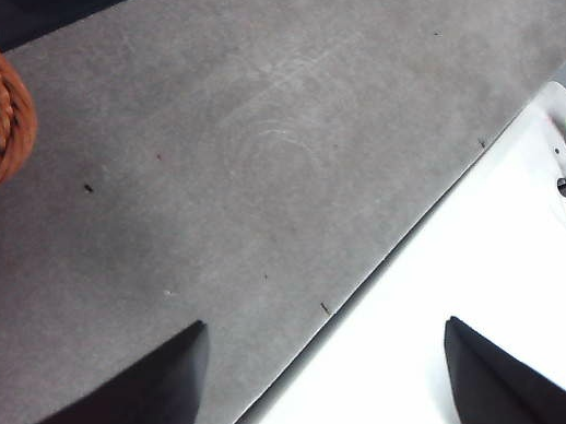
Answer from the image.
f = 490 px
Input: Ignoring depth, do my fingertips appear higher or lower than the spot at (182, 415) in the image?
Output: higher
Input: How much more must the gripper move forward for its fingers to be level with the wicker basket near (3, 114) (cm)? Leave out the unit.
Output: 10.4
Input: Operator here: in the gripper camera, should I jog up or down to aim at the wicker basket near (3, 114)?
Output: up
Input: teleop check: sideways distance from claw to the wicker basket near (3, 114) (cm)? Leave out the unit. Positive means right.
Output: -13.6
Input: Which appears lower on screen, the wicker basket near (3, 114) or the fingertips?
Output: the fingertips
